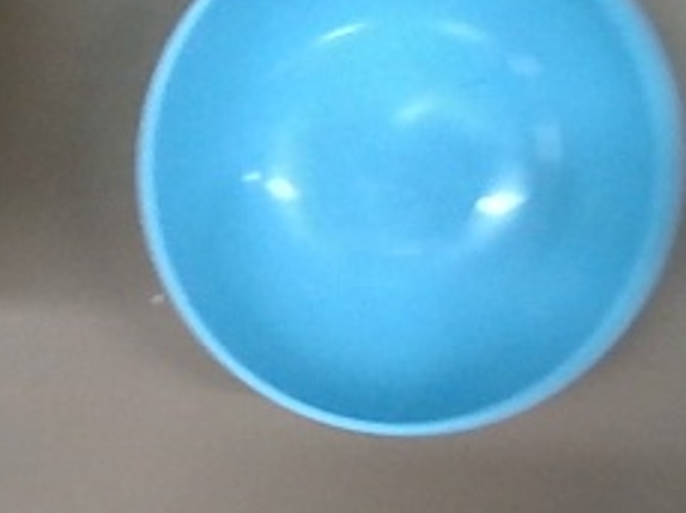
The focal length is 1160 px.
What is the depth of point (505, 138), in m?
0.321
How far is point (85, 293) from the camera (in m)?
0.356
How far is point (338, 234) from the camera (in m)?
0.332
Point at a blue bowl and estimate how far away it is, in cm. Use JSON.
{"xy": [410, 171], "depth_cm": 32.8}
